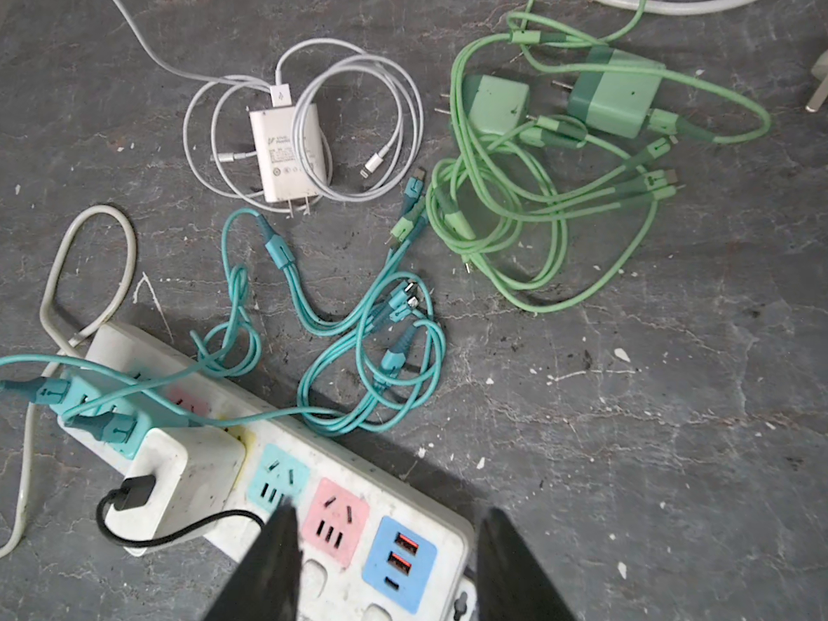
how far the white adapter located at (x=284, y=178) from gripper fingers
28.1 cm
Advance the TCP 4.7 cm along its approach direction: would it remain short of the power strip located at (x=387, y=589)?
yes
What's the planar correction from the current tool axis to the power strip located at (x=387, y=589)?
right: 0.1 cm, down: 17.4 cm
